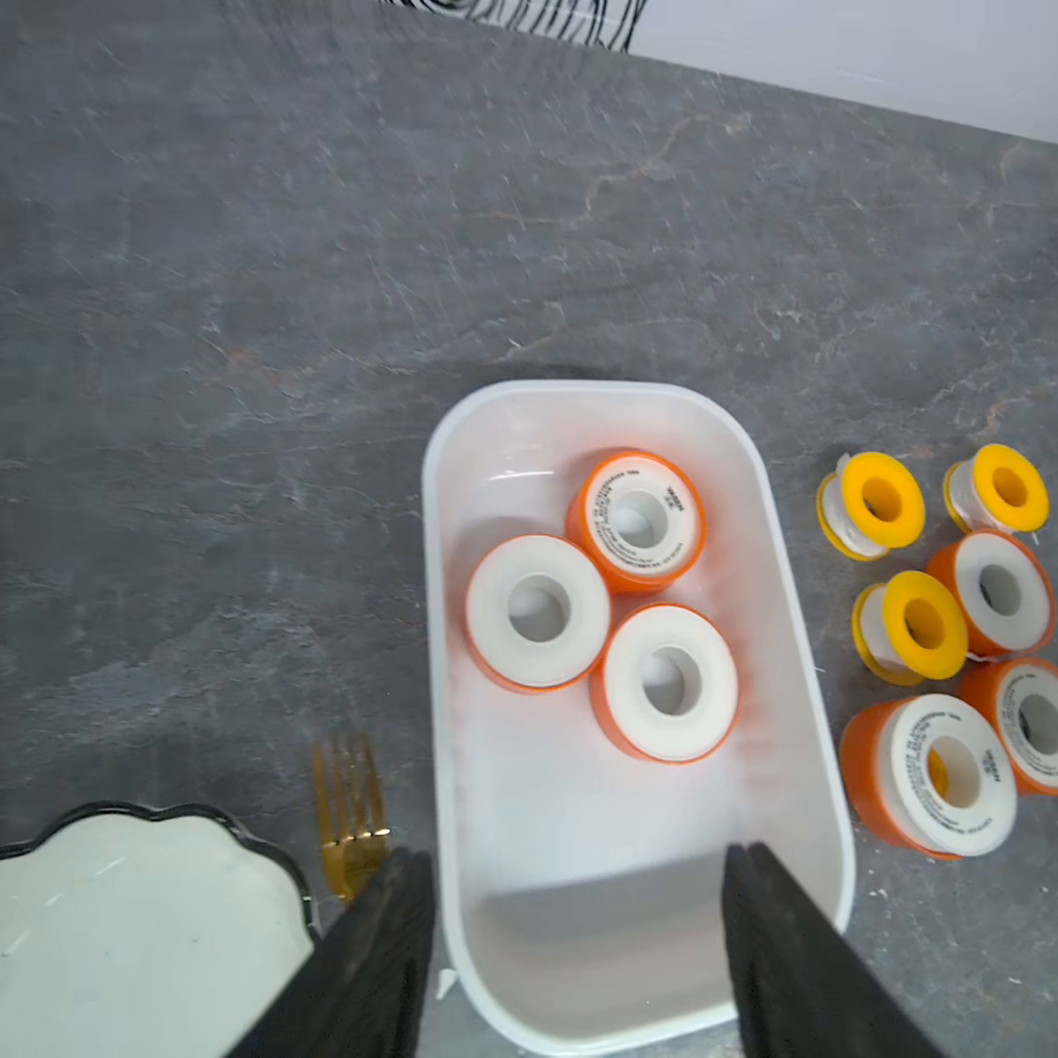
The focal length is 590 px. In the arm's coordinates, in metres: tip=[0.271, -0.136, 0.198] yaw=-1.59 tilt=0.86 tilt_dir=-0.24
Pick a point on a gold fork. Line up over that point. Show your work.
Gold fork: at (355, 843)
Going straight down, the gripper lands at: (470, 807)
Offset right in the image: about -0.049 m
Offset up in the image: about -0.013 m
Image right, in the arm's axes = (cos(yaw), sin(yaw)) = (cos(-1.59), sin(-1.59)) = (-0.019, -1.000)
Image up, in the arm's axes = (-sin(yaw), cos(yaw)) = (1.000, -0.019)
Move = offset right * image right + offset up * image up = -0.049 * (-0.019, -1.000) + (-0.013) * (1.000, -0.019) = (-0.012, 0.049) m
New position = tip + move = (0.271, -0.136) + (-0.012, 0.049) = (0.259, -0.087) m
Length of the move = sqrt((-0.012)^2 + 0.049^2) = 0.050 m
Lined up before the move (within 0.02 m)? 0.050 >= 0.02, so no
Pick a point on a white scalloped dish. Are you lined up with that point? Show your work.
White scalloped dish: at (120, 938)
Going straight down, the gripper lands at: (470, 807)
Offset right in the image: about -0.128 m
Offset up in the image: about -0.040 m
Image right, in the arm's axes = (cos(yaw), sin(yaw)) = (cos(-1.59), sin(-1.59)) = (-0.019, -1.000)
Image up, in the arm's axes = (-sin(yaw), cos(yaw)) = (1.000, -0.019)
Move = offset right * image right + offset up * image up = -0.128 * (-0.019, -1.000) + (-0.040) * (1.000, -0.019) = (-0.038, 0.129) m
New position = tip + move = (0.271, -0.136) + (-0.038, 0.129) = (0.233, -0.007) m
Length of the move = sqrt((-0.038)^2 + 0.129^2) = 0.134 m
Lined up (within 0.02 m)? 0.134 >= 0.02, so no
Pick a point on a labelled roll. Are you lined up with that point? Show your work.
Labelled roll: at (666, 685)
Going straight down, the gripper lands at: (470, 807)
Offset right in the image: about 0.094 m
Offset up in the image: about 0.053 m
Image right, in the arm's axes = (cos(yaw), sin(yaw)) = (cos(-1.59), sin(-1.59)) = (-0.019, -1.000)
Image up, in the arm's axes = (-sin(yaw), cos(yaw)) = (1.000, -0.019)
Move = offset right * image right + offset up * image up = 0.094 * (-0.019, -1.000) + 0.053 * (1.000, -0.019) = (0.051, -0.095) m
New position = tip + move = (0.271, -0.136) + (0.051, -0.095) = (0.322, -0.231) m
Length of the move = sqrt(0.051^2 + (-0.095)^2) = 0.108 m
Lined up (within 0.02 m)? 0.108 >= 0.02, so no
